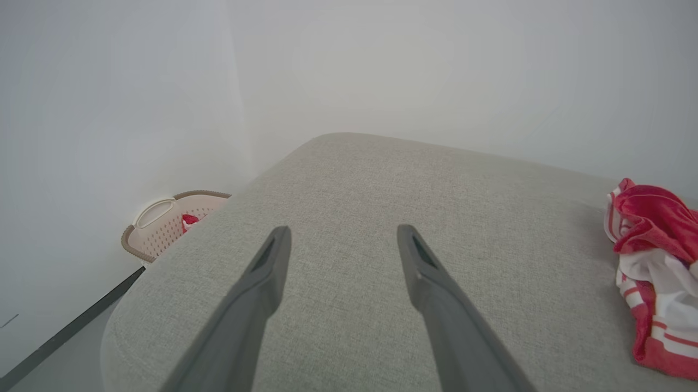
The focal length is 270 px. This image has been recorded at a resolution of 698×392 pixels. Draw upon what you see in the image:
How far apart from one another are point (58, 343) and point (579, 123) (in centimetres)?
107.3

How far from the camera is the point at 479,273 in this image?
0.781 ft

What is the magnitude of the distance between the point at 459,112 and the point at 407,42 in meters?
0.19

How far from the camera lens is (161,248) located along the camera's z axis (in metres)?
0.64

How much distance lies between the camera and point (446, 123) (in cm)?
61.8

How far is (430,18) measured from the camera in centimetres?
51.6

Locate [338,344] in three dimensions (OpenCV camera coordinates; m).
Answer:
(-0.007, 0.118, 0.201)

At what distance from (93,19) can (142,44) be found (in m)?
0.09

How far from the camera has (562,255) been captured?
25.0 cm

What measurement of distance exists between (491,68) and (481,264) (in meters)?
0.45

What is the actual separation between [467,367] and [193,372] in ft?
0.19

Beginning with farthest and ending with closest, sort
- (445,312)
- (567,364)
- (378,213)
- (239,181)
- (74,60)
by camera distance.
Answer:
(239,181) → (74,60) → (378,213) → (567,364) → (445,312)

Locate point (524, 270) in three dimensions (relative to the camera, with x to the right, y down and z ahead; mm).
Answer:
(159, 73, 239)

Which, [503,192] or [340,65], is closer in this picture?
[503,192]

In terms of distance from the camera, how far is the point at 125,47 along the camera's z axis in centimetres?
47.9

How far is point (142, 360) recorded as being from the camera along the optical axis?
0.19 metres

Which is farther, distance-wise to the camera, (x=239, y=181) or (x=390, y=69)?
(x=239, y=181)

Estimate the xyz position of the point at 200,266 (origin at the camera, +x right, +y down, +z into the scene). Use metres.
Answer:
(-0.138, 0.073, 0.249)

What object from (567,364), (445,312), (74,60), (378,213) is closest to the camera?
(445,312)

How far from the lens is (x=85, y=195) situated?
47.3cm

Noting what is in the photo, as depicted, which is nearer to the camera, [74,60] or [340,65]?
[74,60]

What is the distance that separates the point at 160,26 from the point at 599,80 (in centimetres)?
86.6

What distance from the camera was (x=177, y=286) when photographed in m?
0.23
